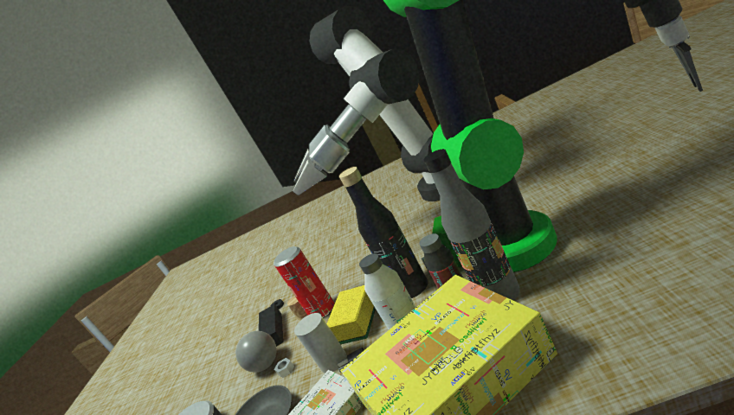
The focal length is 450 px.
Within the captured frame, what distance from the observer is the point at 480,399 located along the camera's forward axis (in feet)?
1.552

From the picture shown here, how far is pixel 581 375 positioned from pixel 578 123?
689mm

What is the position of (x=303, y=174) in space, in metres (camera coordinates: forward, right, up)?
(0.791, -0.111, 0.058)

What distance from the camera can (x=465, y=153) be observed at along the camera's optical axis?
1.965 ft

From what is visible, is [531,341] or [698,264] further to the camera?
[698,264]

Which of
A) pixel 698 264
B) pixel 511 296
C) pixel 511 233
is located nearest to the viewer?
pixel 698 264

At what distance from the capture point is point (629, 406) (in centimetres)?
42.9

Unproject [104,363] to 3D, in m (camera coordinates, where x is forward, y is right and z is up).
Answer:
(1.114, -0.644, -0.383)

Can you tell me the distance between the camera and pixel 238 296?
108.0cm

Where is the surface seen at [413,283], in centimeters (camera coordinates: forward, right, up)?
(73.2, 7.5, -12.2)

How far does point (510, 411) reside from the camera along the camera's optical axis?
19.00 inches

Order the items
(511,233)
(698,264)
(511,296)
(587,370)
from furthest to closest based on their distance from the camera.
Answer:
(511,233), (511,296), (698,264), (587,370)

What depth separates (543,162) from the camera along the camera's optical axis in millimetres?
929

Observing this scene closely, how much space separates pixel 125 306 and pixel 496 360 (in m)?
2.051

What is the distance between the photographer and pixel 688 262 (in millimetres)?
540

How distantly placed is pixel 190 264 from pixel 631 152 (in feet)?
4.160

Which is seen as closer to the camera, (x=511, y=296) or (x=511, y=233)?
(x=511, y=296)

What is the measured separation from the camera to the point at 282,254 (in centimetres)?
79.7

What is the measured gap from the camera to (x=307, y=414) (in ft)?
1.924

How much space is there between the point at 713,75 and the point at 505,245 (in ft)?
2.036

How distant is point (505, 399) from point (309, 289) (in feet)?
1.301

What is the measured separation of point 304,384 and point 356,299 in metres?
0.150

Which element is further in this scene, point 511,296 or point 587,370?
point 511,296
